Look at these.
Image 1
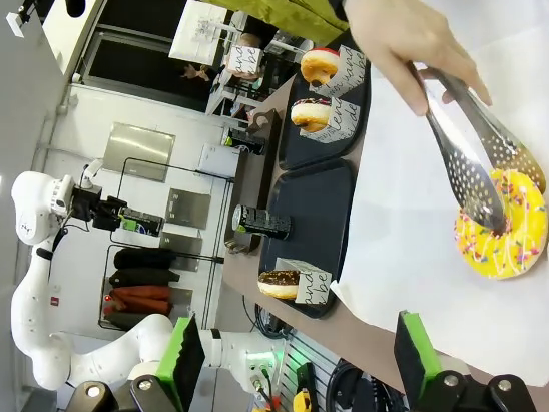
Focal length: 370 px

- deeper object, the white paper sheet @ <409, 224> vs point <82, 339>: point <82, 339>
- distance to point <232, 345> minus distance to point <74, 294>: -267.7 centimeters
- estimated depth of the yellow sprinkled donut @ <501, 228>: 24.6 centimeters
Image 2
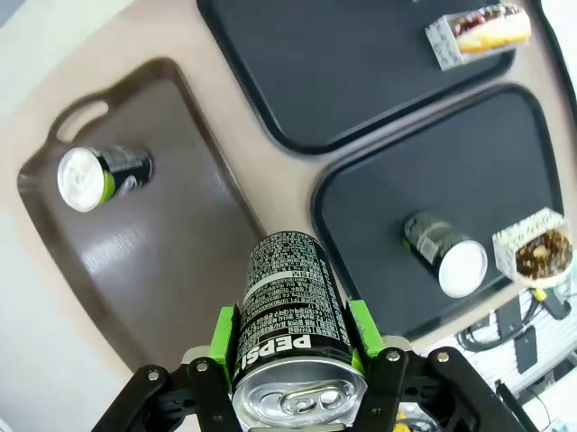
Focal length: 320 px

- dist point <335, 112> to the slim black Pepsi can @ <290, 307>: 26.9 centimeters
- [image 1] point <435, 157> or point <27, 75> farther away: point <27, 75>
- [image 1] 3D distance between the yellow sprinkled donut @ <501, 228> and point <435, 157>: 14.1 centimeters
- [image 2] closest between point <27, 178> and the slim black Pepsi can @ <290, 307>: the slim black Pepsi can @ <290, 307>
